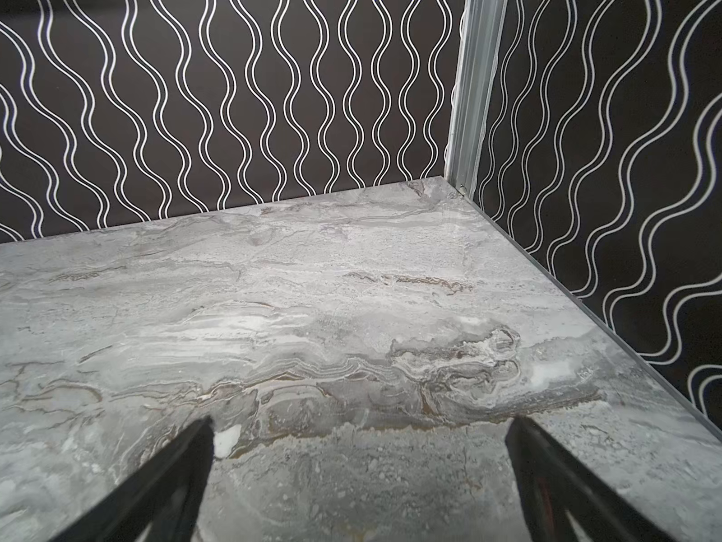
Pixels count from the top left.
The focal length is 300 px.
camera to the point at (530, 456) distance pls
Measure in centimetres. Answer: 8.6 centimetres
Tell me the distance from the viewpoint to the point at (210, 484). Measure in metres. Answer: 0.177 metres
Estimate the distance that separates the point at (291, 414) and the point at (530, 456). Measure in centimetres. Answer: 15.8 centimetres
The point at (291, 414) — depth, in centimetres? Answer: 20.5 centimetres
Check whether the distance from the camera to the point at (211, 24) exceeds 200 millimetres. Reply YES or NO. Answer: YES
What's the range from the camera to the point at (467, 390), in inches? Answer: 8.4 inches
